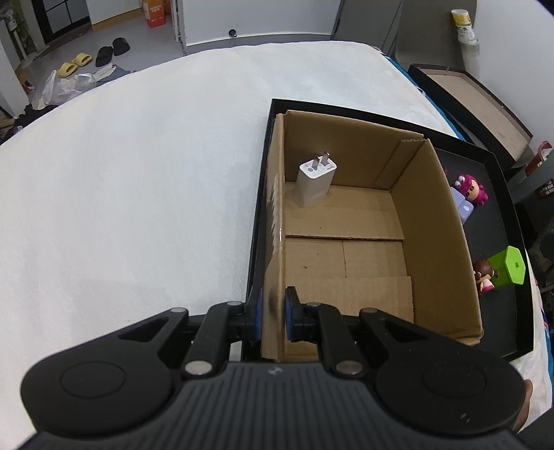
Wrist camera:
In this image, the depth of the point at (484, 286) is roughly nine inches.
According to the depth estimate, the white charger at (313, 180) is nine inches from the camera.
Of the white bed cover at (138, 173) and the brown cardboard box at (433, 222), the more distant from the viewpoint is the white bed cover.
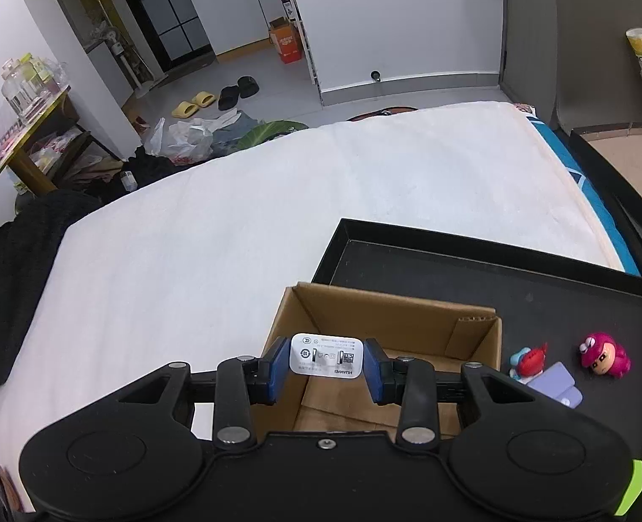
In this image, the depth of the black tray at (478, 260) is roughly twelve inches.
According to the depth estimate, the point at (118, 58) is seventy-five inches from the camera.
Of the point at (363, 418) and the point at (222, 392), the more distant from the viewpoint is the point at (363, 418).
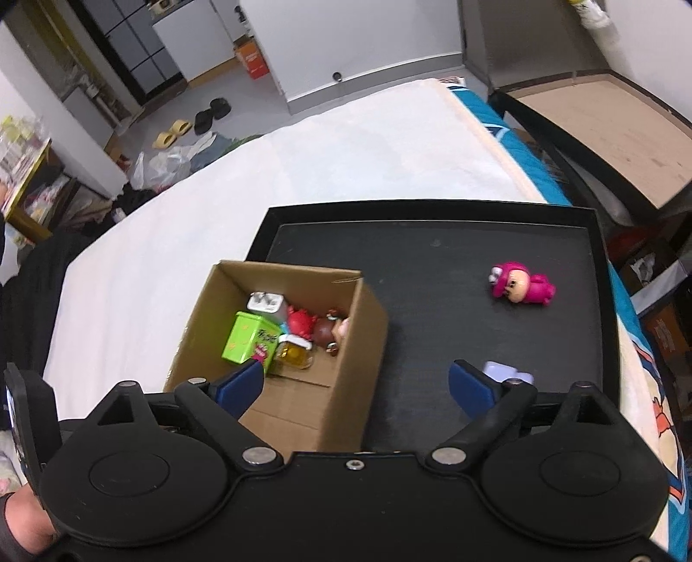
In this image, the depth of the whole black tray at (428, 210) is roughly fourteen inches.
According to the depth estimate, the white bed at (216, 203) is nineteen inches from the camera.
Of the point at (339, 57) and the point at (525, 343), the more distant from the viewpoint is the point at (339, 57).
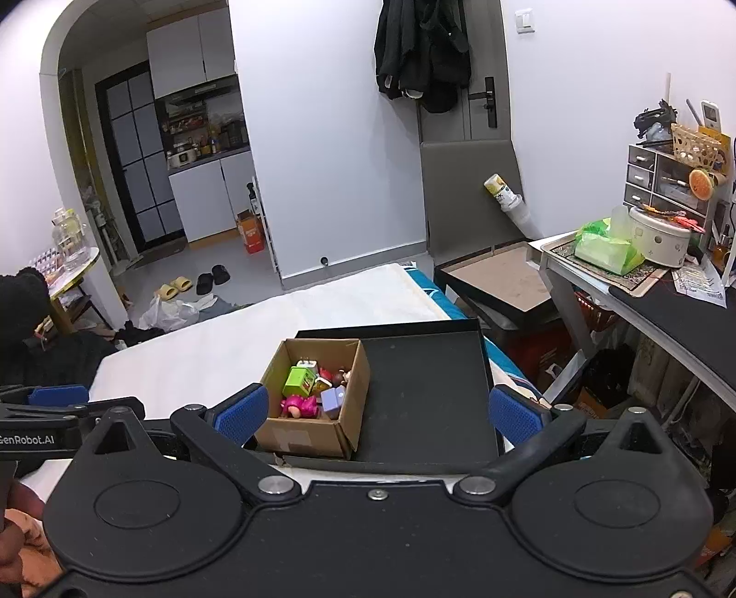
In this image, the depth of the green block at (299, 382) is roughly twenty-two inches.
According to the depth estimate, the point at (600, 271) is seventeen inches from the camera.
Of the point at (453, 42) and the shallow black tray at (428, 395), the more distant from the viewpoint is the point at (453, 42).
